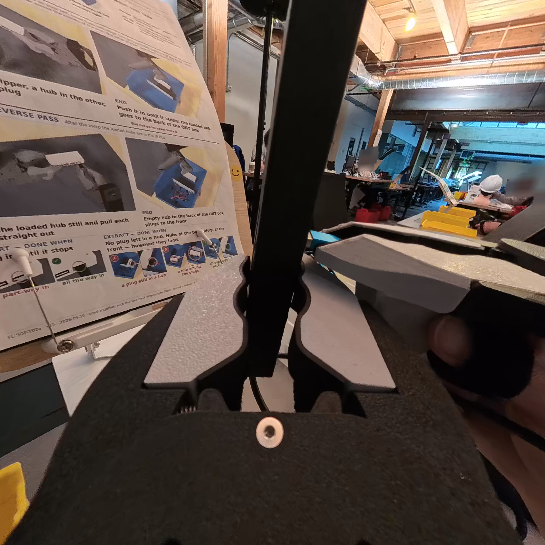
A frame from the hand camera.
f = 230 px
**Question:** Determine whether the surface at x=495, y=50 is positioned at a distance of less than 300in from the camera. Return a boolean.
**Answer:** true

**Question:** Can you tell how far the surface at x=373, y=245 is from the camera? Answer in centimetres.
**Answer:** 9.4cm

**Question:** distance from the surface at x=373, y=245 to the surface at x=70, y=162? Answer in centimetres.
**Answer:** 28.8cm

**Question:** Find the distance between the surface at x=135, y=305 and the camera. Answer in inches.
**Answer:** 10.4in

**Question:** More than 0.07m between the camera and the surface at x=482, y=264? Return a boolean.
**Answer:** true

